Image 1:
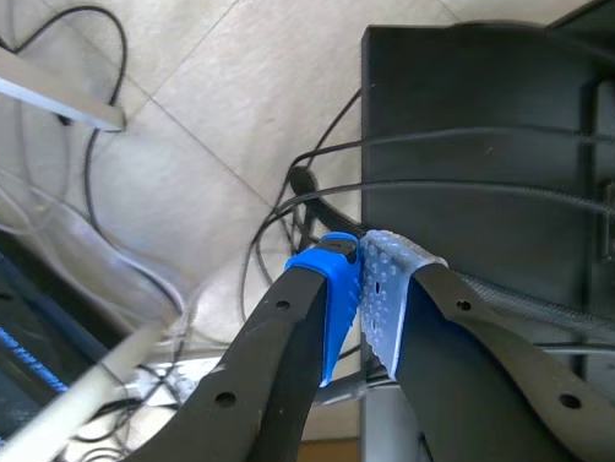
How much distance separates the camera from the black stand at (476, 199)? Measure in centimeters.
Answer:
34.1
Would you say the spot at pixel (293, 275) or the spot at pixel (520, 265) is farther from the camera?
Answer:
spot at pixel (520, 265)
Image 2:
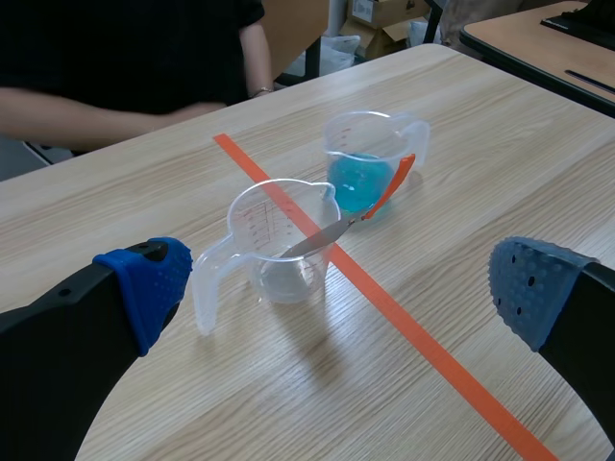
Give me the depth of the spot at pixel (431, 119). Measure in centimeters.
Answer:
57.0
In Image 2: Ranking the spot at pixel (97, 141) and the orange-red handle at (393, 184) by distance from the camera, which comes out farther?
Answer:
spot at pixel (97, 141)
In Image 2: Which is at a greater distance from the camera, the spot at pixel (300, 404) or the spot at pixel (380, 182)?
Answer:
spot at pixel (380, 182)
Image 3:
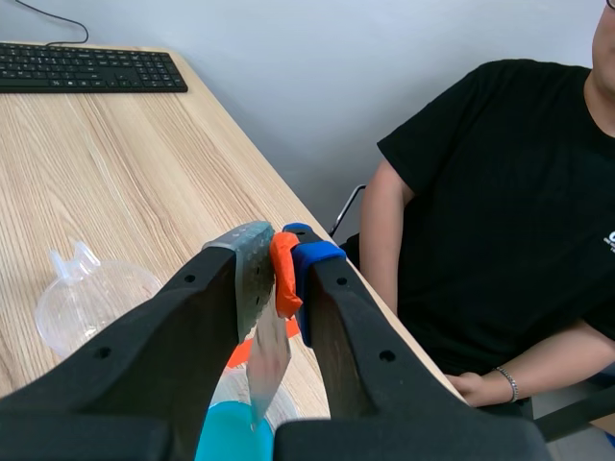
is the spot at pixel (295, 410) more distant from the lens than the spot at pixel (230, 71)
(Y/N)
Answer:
N
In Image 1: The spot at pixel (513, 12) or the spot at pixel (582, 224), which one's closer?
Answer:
spot at pixel (582, 224)
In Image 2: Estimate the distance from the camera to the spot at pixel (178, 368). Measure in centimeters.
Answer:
31.1
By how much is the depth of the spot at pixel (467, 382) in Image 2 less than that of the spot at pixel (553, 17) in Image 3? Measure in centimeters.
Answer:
38.4
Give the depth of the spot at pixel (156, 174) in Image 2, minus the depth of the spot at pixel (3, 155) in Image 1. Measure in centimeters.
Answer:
-36.1
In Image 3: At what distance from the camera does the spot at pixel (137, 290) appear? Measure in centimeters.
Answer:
35.3
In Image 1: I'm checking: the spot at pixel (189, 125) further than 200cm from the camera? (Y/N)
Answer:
N
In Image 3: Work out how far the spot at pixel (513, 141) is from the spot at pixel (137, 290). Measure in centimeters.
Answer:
56.7
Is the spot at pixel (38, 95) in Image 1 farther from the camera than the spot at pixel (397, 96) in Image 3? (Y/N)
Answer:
N
